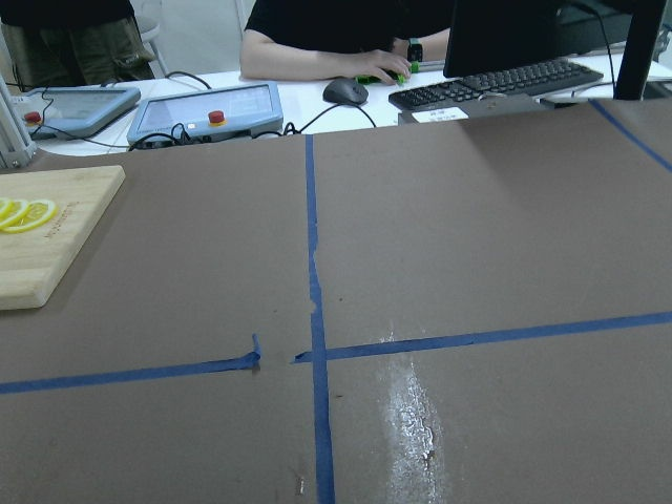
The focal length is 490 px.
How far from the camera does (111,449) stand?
309 mm

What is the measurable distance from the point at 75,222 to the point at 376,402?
367mm

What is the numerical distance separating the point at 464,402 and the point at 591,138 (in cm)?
44.6

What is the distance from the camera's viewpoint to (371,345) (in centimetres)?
36.3

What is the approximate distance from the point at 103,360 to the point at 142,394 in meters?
0.052

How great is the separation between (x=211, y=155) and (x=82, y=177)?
0.157 metres

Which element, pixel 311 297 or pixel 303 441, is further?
pixel 311 297

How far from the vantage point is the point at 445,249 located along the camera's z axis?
1.476 ft

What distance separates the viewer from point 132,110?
1.098 metres

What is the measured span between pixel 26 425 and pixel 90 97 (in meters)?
0.966

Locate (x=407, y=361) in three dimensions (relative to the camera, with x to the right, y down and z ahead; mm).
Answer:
(51, 80, 349)

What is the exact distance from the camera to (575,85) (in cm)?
100.5

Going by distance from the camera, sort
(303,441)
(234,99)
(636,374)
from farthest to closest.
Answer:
(234,99) → (636,374) → (303,441)

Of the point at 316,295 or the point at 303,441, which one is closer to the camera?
the point at 303,441

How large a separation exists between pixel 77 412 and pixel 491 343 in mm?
297

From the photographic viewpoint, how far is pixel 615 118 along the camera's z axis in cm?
64.6

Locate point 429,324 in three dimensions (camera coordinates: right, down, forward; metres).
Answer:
(0.072, 0.058, 0.377)

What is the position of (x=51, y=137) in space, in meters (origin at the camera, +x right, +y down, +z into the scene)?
(-0.582, -0.231, 0.989)

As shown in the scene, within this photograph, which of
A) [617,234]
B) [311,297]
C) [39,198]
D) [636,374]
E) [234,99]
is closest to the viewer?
[636,374]

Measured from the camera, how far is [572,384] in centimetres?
32.4

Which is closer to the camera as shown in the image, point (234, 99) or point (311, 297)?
point (311, 297)

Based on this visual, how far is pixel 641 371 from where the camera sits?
1.078ft

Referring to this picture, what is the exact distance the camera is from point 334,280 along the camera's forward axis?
42.6 cm
